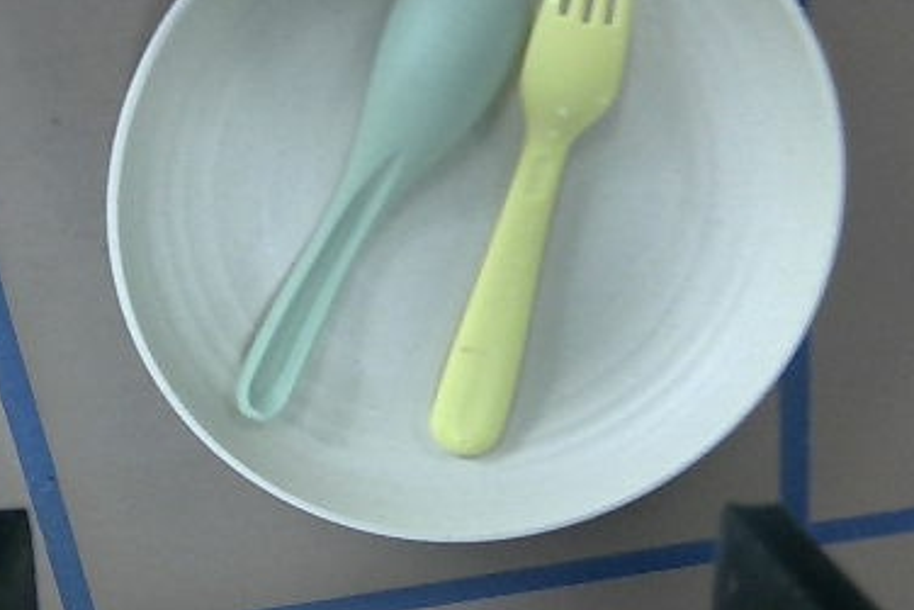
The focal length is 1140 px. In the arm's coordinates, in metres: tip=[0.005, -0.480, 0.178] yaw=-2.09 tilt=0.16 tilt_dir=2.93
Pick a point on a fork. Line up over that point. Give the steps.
Fork: at (577, 49)
Where the gripper would land: (312, 171)
Offset right in the picture ≈ 0.070 m
Offset up in the picture ≈ 0.037 m
Picture right, in the arm's axes = (cos(yaw), sin(yaw)) = (cos(-2.09), sin(-2.09)) = (-0.496, -0.868)
Picture up, in the arm's axes = (-sin(yaw), cos(yaw)) = (0.868, -0.496)
Move = offset right × picture right + offset up × picture up = 0.070 × (-0.496, -0.868) + 0.037 × (0.868, -0.496) = (-0.003, -0.079) m
Goal = tip + move = (0.005, -0.480) + (-0.003, -0.079) = (0.002, -0.559) m
Distance to move = √((-0.003)² + (-0.079)²) = 0.079 m
Lined up before the move (within 0.02 m)? 0.079 ≥ 0.02, so no
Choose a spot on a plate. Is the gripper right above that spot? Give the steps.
Plate: at (696, 224)
Where the gripper would land: (312, 171)
Offset right in the picture ≈ 0.115 m
Offset up in the picture ≈ -0.020 m
Picture right, in the arm's axes = (cos(yaw), sin(yaw)) = (cos(-2.09), sin(-2.09)) = (-0.496, -0.868)
Picture up, in the arm's axes = (-sin(yaw), cos(yaw)) = (0.868, -0.496)
Move = offset right × picture right + offset up × picture up = 0.115 × (-0.496, -0.868) + (-0.020) × (0.868, -0.496) = (-0.074, -0.090) m
Goal = tip + move = (0.005, -0.480) + (-0.074, -0.090) = (-0.069, -0.570) m
Distance to move = √((-0.074)² + (-0.090)²) = 0.117 m
Lined up (within 0.02 m)? 0.117 ≥ 0.02, so no
